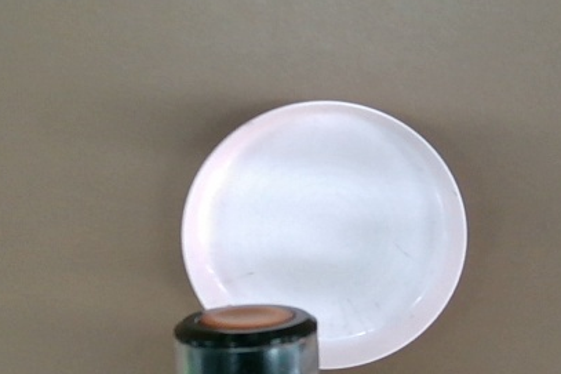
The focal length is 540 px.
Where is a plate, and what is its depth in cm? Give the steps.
Position in the image: (325, 211)
Edges: (204, 162), (452, 292)
Span in the image = sqrt((452 - 204)**2 + (292 - 162)**2) = 280 px
Physical span ~ 18.4 cm
Distance = focal length * physical span / span in the image = 540 * 18.4 / 280 = 35.5 cm
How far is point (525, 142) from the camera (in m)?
0.342
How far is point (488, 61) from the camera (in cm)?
32.8
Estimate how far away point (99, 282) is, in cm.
38.5
